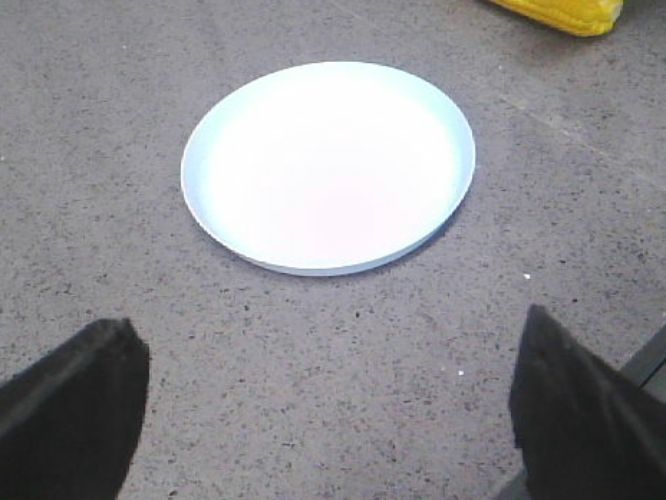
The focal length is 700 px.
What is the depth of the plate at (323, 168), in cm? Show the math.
True size ≈ 18.0 cm
Edges: (181, 168), (474, 168)
Size in pixels = 474 - 181 = 293 px
Distance from the camera = focal length × true size / size in pixels = 700 × 18.0 / 293 = 43.0 cm
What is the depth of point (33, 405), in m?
0.08
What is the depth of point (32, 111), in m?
0.52
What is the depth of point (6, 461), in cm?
7.7
